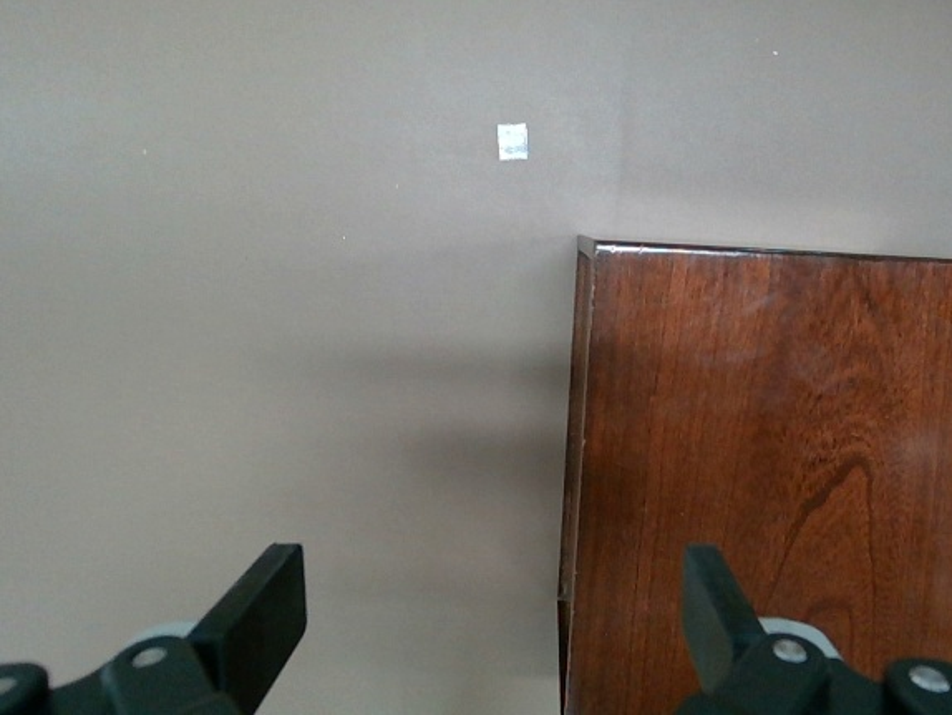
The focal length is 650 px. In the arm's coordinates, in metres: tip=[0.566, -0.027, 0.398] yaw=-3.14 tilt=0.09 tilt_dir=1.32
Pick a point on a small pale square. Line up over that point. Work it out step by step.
Small pale square: at (511, 140)
Where the gripper would land: (534, 315)
Error right in the picture: about -0.016 m
Error up in the picture: about 0.149 m
Picture right, in the arm's axes = (cos(yaw), sin(yaw)) = (cos(-3.14), sin(-3.14)) = (-1.000, -0.002)
Picture up, in the arm's axes = (-sin(yaw), cos(yaw)) = (0.002, -1.000)
Move = error right * picture right + error up * picture up = -0.016 * (-1.000, -0.002) + 0.149 * (0.002, -1.000) = (0.016, -0.149) m
New position = tip + move = (0.566, -0.027) + (0.016, -0.149) = (0.582, -0.176) m
Distance to move = sqrt(0.016^2 + (-0.149)^2) = 0.150 m
Lined up before moving (within 0.02 m)? 0.150 >= 0.02, so no
